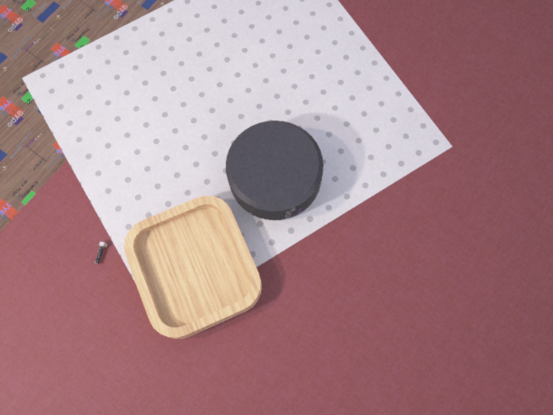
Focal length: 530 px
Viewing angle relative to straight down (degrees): 18
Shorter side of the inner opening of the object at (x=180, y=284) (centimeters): 8.2
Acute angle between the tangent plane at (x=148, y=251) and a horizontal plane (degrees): 0
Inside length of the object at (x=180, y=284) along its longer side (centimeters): 9.1
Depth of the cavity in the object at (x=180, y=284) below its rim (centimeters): 1.0
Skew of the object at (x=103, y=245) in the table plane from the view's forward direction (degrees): 18
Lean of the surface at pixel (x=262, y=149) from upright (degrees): 90
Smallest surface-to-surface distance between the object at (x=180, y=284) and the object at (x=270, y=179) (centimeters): 1.0
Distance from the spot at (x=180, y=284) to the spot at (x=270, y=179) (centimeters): 11.8
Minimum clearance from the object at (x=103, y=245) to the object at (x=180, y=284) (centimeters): 2.0
